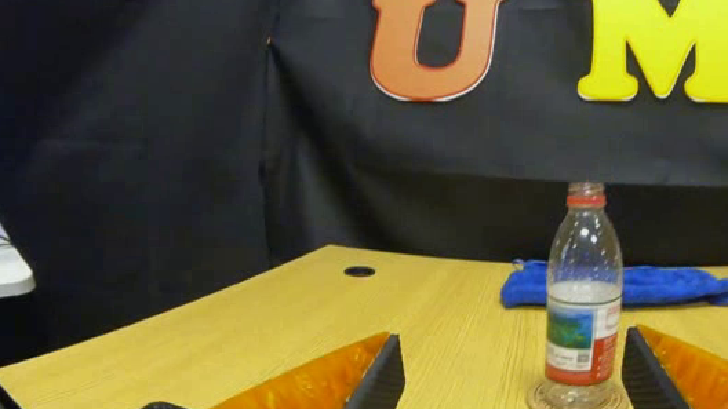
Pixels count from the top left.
less depth (pixel (x=330, y=225) vs pixel (x=239, y=296)):
pixel (x=239, y=296)
less depth (pixel (x=327, y=32) vs pixel (x=712, y=106)):
pixel (x=712, y=106)
less depth (pixel (x=568, y=375) vs pixel (x=290, y=394)):
pixel (x=290, y=394)
pixel (x=182, y=0) distance from lens (cm):
71.9
